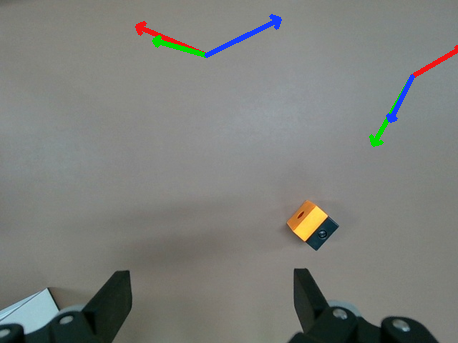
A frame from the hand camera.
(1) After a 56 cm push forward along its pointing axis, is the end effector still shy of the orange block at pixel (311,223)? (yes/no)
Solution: No
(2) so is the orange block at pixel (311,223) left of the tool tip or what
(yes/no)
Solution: No
